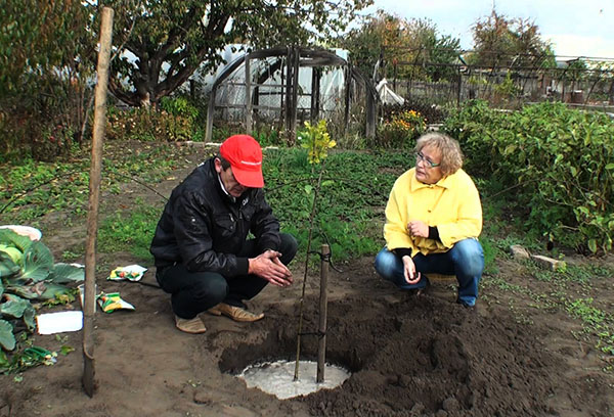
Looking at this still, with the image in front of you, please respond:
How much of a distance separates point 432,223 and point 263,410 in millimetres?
1733

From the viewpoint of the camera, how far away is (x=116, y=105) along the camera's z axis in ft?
43.9

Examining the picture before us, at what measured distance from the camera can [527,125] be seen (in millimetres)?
6578

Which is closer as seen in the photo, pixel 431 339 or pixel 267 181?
pixel 431 339

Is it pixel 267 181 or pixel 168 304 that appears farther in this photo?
pixel 267 181

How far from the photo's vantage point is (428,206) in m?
3.79

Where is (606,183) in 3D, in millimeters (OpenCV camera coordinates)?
(2734, -229, 5066)

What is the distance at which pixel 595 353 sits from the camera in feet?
11.1

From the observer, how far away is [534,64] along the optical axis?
23.8 m

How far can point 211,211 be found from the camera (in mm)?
3268

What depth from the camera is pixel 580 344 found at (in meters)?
3.46

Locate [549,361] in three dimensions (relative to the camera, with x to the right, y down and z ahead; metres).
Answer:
(1.42, 0.90, 3.25)

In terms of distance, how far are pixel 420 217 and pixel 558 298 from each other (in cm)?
134

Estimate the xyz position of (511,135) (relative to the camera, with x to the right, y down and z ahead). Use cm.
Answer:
(236, -85, 642)

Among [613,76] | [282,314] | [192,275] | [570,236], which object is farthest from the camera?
[613,76]

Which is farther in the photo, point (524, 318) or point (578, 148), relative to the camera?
point (578, 148)

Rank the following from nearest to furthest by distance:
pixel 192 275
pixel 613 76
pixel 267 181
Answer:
pixel 192 275
pixel 267 181
pixel 613 76

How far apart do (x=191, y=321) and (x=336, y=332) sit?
96cm

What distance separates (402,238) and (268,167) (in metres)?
5.12

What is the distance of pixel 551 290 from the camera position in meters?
4.33

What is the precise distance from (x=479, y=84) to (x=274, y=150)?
10033mm

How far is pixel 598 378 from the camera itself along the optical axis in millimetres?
3064

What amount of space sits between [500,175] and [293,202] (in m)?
2.73
